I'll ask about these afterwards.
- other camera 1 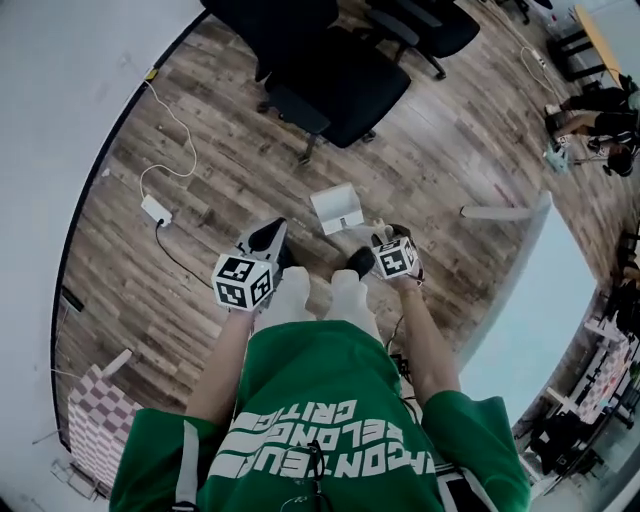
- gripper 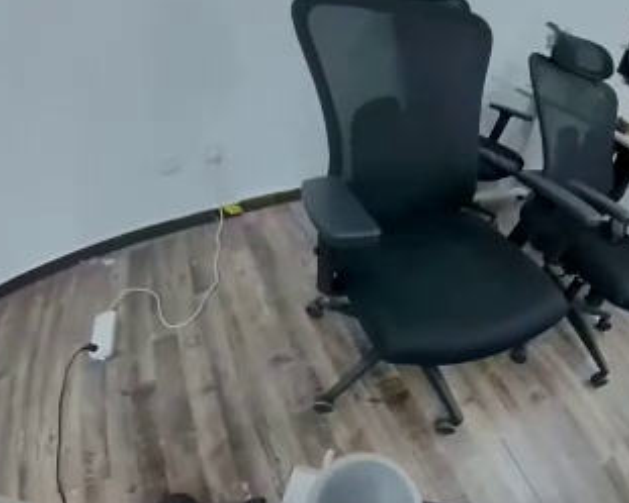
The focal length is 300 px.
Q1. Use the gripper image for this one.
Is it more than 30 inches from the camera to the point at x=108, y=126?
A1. Yes.

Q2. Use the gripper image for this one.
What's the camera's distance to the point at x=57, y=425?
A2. ~29.6 inches.

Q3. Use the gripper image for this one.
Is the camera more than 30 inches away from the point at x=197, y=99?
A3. Yes.

